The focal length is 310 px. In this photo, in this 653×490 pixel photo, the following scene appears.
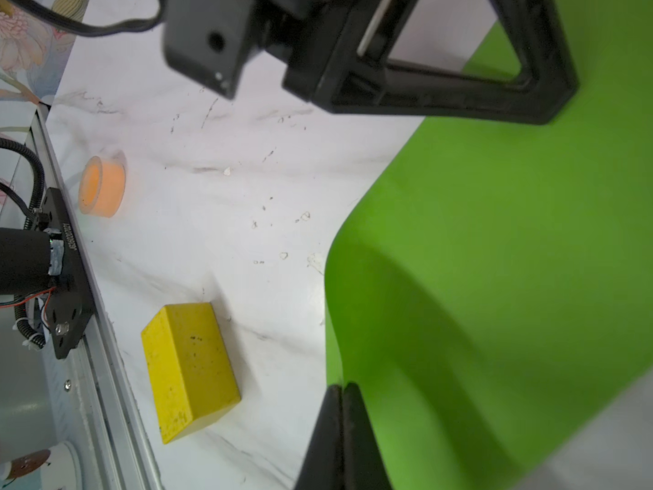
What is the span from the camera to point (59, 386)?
1.047ft

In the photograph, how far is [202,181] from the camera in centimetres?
21.6

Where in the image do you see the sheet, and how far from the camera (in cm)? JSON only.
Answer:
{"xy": [576, 252], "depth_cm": 9.3}

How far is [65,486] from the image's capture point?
260mm

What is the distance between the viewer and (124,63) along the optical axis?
318 mm

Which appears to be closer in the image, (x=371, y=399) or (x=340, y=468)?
(x=340, y=468)

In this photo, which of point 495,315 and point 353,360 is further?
point 353,360

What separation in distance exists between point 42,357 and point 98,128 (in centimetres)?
24.3

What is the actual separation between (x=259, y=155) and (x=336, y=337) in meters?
0.110

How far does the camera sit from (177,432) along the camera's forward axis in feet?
0.514

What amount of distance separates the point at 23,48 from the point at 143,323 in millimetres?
496

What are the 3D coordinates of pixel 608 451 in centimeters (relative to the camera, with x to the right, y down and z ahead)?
(8.2, 5.6, 8.8)

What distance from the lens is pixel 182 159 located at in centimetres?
23.5

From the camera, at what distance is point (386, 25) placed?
78mm

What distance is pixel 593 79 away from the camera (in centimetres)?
9.2

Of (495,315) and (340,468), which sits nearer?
(340,468)

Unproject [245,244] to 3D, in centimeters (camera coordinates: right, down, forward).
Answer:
(-4.8, -0.1, 18.5)

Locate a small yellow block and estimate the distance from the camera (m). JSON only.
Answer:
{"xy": [188, 365], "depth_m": 0.165}

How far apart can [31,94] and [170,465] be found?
58.5 centimetres

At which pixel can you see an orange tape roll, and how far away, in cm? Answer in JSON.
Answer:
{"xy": [101, 186], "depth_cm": 27.2}
